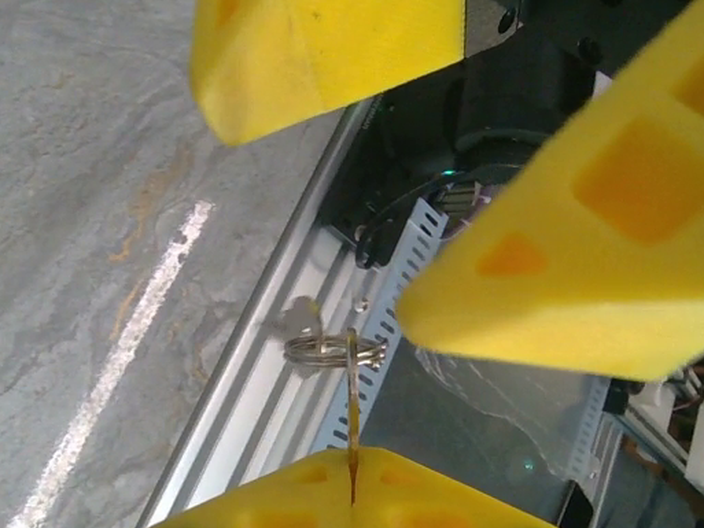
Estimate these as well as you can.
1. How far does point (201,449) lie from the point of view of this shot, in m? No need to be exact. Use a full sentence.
The depth of point (201,449) is 0.31 metres.
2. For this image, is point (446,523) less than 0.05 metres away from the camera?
No
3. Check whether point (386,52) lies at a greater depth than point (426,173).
No
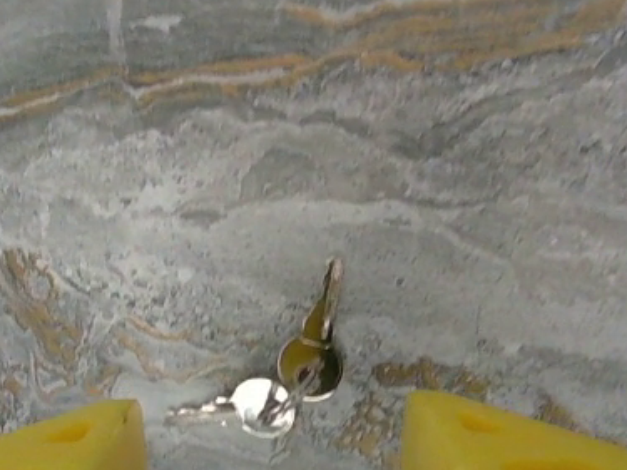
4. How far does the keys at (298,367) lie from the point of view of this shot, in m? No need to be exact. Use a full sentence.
The depth of the keys at (298,367) is 0.14 metres.
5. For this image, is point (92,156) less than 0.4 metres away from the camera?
Yes
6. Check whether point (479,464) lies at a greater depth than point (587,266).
No
